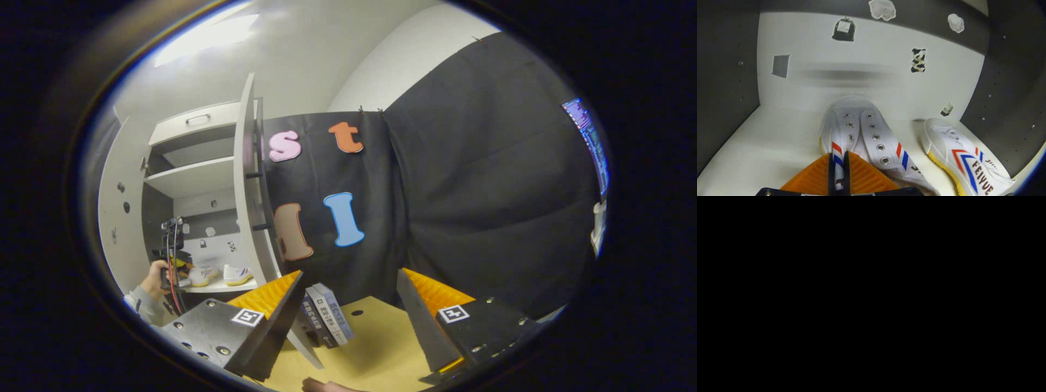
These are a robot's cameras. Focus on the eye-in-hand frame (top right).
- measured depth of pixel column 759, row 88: 20.7 centimeters
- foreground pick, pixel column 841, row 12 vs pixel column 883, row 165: pixel column 883, row 165
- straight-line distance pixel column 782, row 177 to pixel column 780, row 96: 16.3 centimeters
